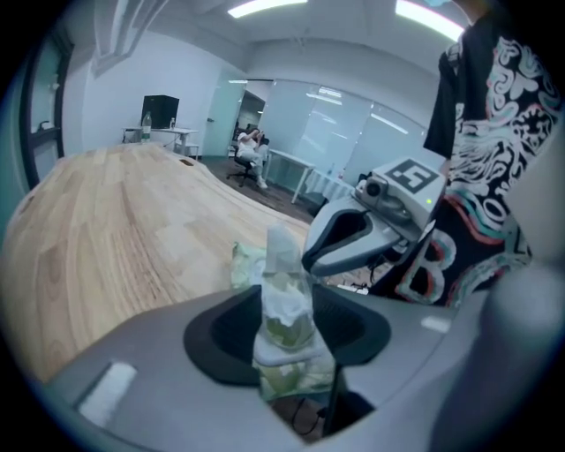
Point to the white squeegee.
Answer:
No white squeegee in view.
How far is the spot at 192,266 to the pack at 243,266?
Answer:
Approx. 10.2 cm.
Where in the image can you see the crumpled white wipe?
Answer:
281,251
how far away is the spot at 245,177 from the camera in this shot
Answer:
Approx. 258.5 cm.
